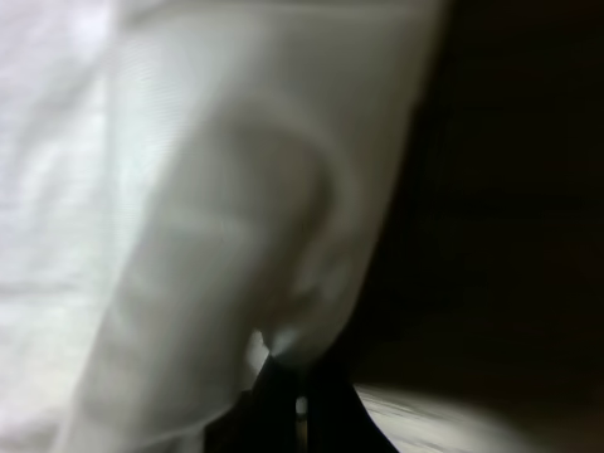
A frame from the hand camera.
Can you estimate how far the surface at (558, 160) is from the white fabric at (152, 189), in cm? 9.0 cm.
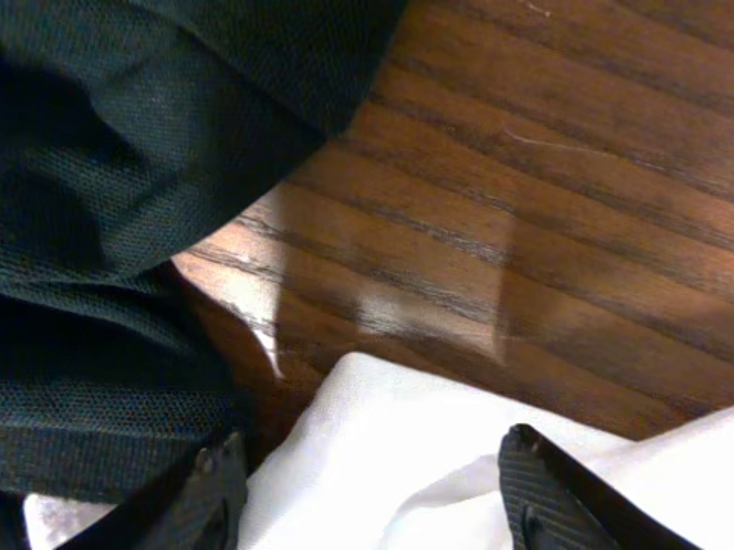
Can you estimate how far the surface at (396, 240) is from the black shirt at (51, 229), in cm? 6.2 cm.
